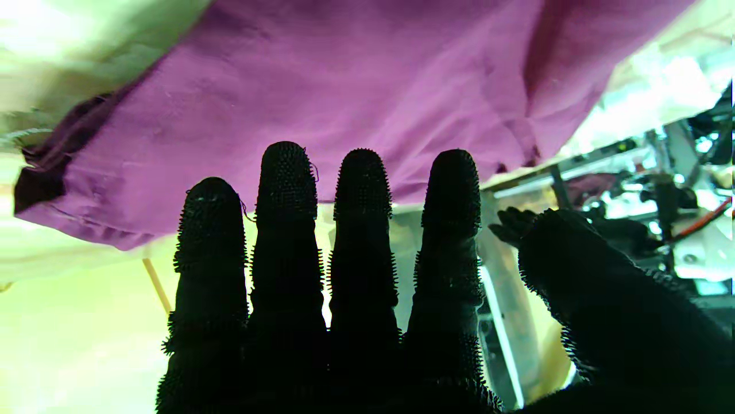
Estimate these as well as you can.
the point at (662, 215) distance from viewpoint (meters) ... 0.337
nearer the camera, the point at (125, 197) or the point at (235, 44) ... point at (235, 44)
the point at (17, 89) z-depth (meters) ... 0.105
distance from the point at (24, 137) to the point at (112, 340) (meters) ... 0.506
